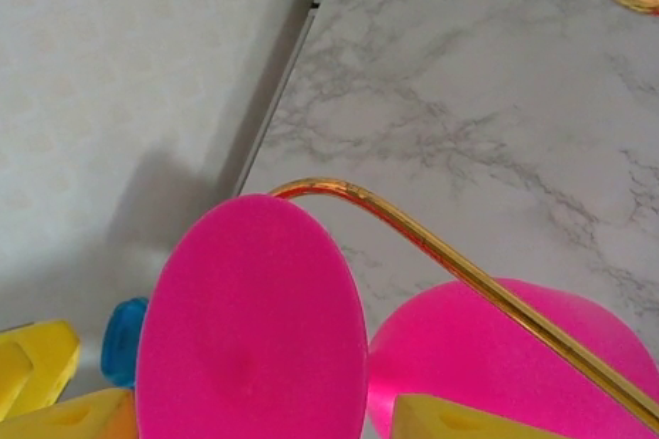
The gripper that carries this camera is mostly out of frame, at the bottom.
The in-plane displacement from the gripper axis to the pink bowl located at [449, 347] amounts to 55 millimeters right and 36 millimeters down.
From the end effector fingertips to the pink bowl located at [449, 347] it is 92 millimeters.
